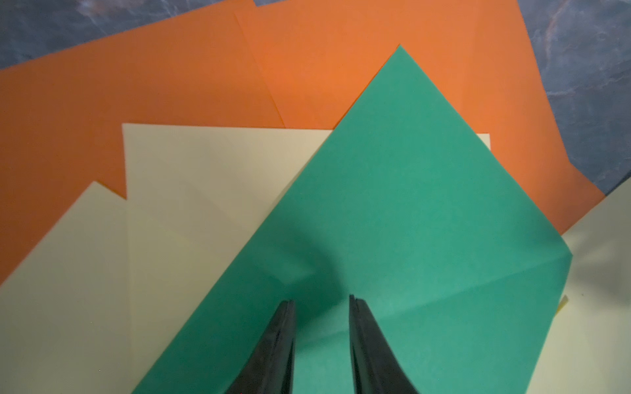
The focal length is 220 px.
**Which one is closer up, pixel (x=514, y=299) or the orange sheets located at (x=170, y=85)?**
the orange sheets located at (x=170, y=85)

